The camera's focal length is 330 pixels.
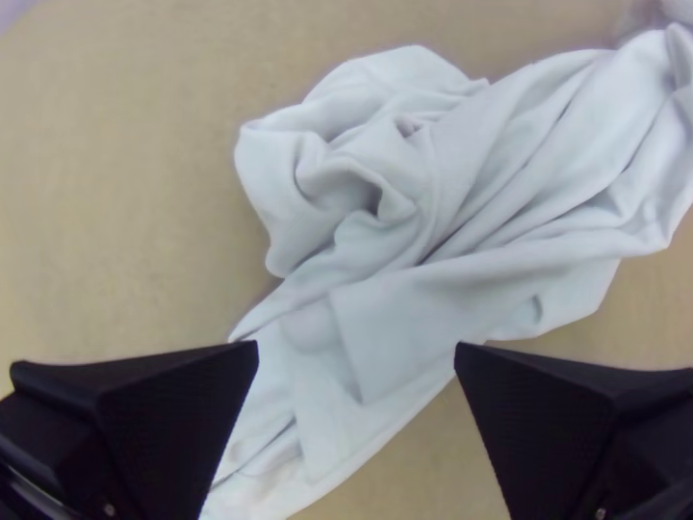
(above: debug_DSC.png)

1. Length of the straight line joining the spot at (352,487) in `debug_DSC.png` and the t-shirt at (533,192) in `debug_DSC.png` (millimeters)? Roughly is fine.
The distance is about 236 mm.
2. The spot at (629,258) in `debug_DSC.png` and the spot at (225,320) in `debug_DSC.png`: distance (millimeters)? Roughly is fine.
roughly 338 mm
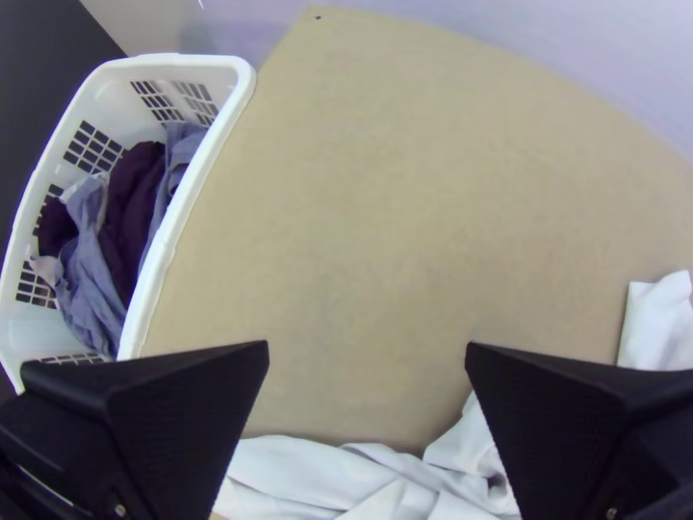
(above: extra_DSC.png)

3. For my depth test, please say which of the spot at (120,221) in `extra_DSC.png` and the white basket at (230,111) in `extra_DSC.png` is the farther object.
The spot at (120,221) in `extra_DSC.png` is the farther one.
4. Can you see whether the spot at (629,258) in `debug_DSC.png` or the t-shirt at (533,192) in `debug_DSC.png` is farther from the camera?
The spot at (629,258) in `debug_DSC.png` is deeper.
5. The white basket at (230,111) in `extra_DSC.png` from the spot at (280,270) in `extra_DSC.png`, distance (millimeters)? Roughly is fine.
Roughly 179 mm.
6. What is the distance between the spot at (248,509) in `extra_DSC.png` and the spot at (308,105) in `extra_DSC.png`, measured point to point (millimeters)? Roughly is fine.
Approximately 376 mm.
